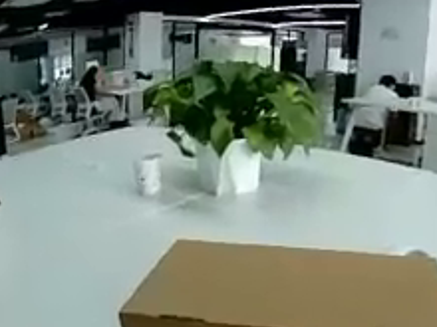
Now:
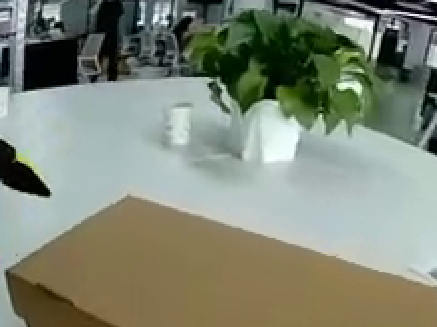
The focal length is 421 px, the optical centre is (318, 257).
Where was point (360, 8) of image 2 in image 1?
[255, 27]
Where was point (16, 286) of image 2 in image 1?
[133, 323]
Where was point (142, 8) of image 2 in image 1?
[43, 66]
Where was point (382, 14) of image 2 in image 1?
[277, 28]
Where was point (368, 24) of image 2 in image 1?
[264, 41]
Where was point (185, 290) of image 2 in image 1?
[275, 293]
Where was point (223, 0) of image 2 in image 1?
[121, 44]
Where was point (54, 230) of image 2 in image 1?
[92, 286]
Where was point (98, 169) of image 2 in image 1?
[96, 228]
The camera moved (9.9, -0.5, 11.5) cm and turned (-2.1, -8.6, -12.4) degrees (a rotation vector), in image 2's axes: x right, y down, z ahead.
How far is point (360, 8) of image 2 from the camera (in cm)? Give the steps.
In image 1: (255, 27)
Lens distortion: too large to triangulate
Estimated depth ≈ 572.2 cm
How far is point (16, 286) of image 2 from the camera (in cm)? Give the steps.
In image 1: (133, 323)
Lens distortion: too large to triangulate
Estimated depth ≈ 24.2 cm
